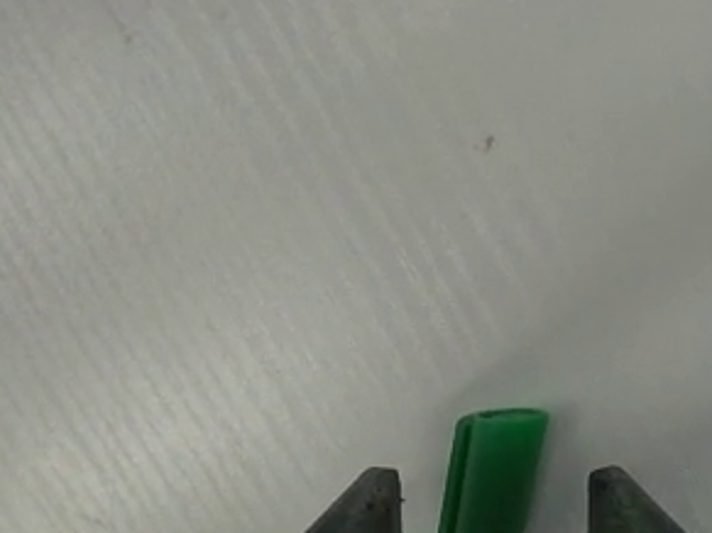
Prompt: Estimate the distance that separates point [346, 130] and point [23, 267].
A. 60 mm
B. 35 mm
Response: A

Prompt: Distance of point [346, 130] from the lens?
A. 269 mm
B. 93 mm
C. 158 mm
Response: C

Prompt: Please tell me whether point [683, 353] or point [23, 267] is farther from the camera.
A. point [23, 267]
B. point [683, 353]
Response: A

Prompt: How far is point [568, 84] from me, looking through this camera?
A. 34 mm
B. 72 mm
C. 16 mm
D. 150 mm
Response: D

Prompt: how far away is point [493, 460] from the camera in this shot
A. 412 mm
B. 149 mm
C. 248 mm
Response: B

